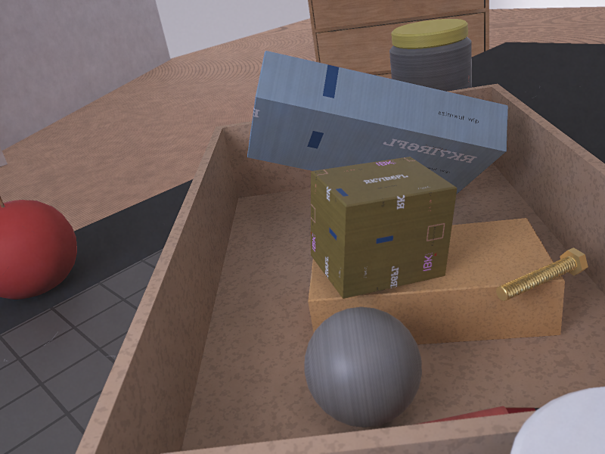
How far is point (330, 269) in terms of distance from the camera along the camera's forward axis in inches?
11.84

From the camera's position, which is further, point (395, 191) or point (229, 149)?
point (229, 149)

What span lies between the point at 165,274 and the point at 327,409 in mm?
108

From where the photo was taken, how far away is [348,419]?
0.253 metres

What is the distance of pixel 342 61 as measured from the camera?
1.995 m

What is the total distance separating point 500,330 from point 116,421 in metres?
0.207

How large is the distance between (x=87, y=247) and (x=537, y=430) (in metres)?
0.454

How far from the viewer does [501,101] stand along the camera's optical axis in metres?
0.475

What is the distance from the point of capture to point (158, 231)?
20.21 inches

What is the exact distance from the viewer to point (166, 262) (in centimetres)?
30.2

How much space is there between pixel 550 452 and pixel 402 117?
0.931 ft

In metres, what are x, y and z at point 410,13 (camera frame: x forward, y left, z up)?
(1.866, -0.363, 0.716)

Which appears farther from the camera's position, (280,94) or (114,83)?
(114,83)

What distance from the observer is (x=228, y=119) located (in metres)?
3.027

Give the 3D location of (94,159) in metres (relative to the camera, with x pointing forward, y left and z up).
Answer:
(2.757, 1.035, 0.336)

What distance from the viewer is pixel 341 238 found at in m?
0.278

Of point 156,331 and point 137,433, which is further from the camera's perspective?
point 156,331
